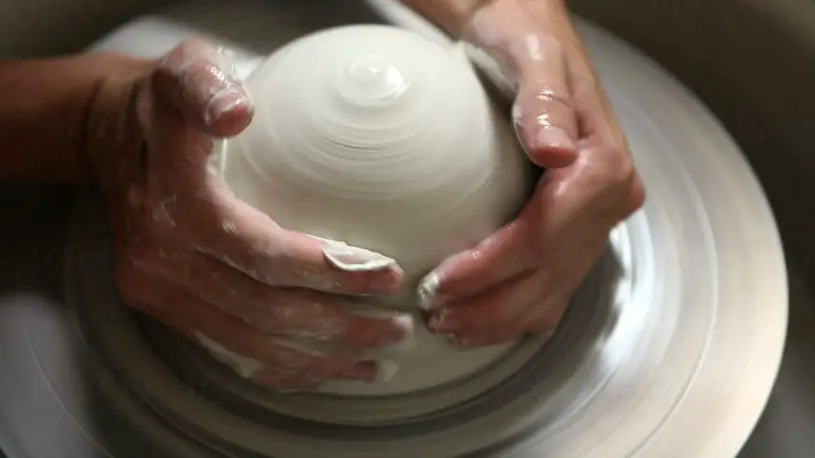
> Longest side of the spinning clay form — how long? Round it. Write numbers in words.
Seventeen centimetres
